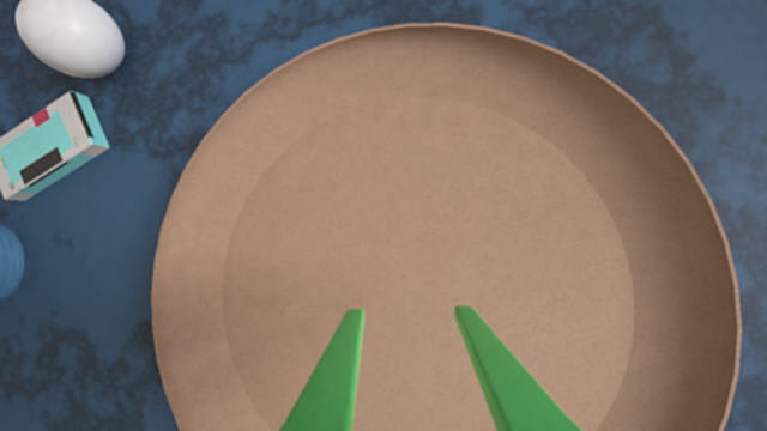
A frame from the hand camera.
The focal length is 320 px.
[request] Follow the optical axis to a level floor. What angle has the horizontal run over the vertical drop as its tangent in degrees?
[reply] Approximately 9 degrees.
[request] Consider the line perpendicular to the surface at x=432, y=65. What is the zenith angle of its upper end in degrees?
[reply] Approximately 23 degrees.
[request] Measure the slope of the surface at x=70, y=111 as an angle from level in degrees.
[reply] Approximately 1 degree.
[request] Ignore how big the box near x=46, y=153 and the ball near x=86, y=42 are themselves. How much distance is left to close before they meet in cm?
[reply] Approximately 1.1 centimetres.
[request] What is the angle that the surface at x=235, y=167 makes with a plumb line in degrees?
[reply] Approximately 68 degrees.
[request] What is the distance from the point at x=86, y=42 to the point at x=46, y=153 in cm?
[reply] Approximately 7.6 centimetres.
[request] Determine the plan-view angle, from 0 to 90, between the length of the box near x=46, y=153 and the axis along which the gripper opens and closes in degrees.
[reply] Approximately 25 degrees.
